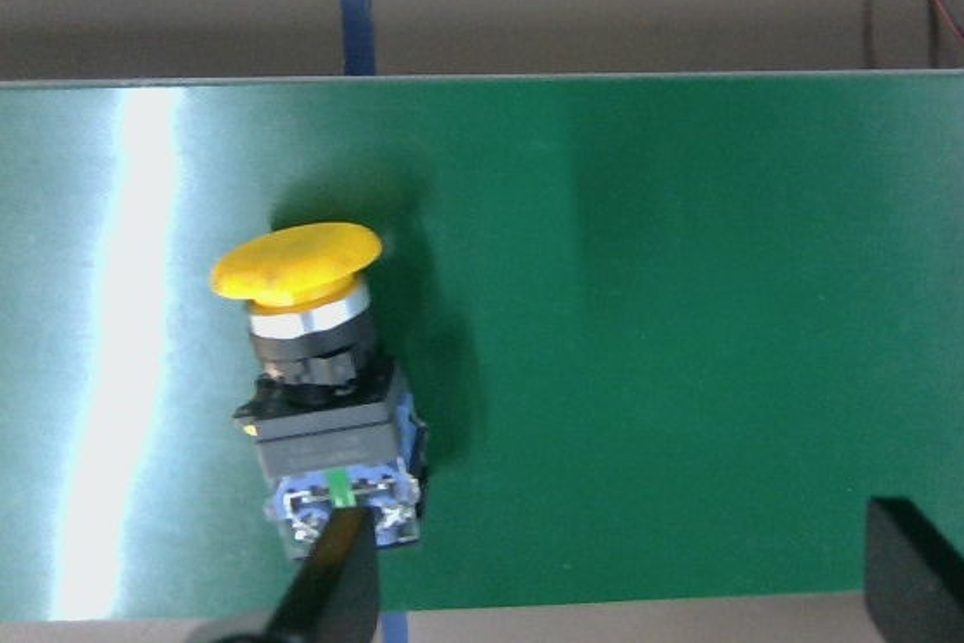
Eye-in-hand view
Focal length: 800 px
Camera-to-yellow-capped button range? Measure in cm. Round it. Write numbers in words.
nineteen centimetres

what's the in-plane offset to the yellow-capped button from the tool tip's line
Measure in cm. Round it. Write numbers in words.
left seven centimetres / up five centimetres

